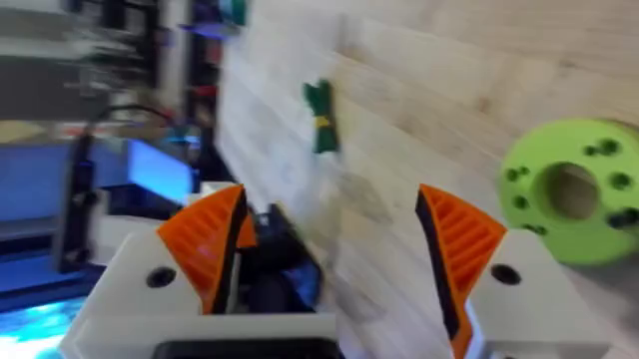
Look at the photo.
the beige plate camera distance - not visible
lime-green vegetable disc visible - yes
